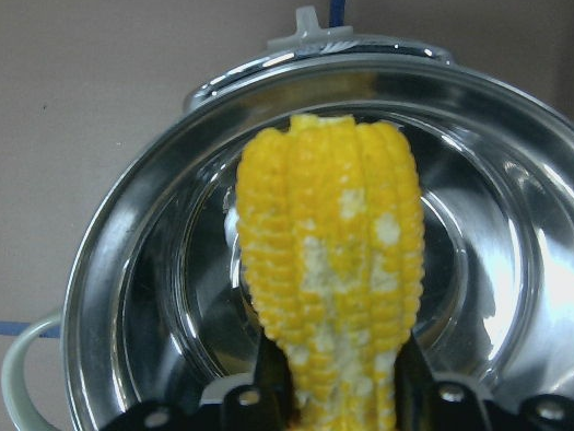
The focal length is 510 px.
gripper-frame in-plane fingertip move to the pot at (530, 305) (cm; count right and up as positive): (11.0, -2.5)
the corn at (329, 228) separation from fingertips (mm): 60
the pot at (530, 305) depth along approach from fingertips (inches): 4.1
